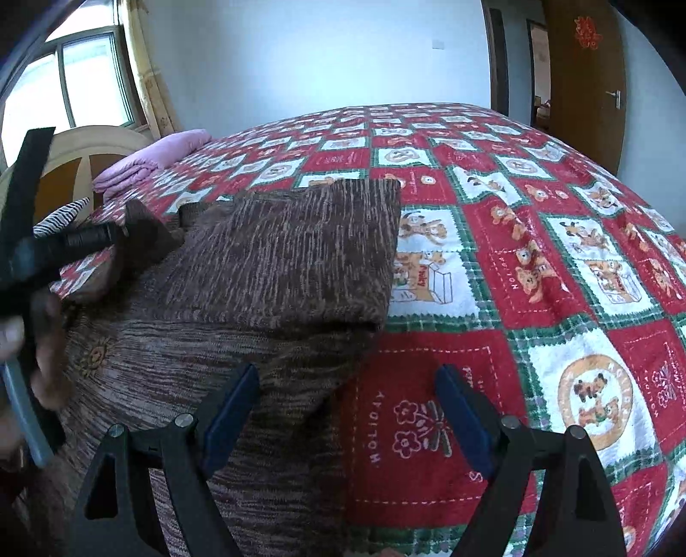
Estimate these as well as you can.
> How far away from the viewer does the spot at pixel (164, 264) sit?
Around 21.6 centimeters.
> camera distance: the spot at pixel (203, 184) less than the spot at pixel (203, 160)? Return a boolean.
True
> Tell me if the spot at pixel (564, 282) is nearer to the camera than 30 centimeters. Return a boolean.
True
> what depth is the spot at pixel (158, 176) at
74.5 centimeters.
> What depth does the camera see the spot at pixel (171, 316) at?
Maybe 16.8 centimeters.
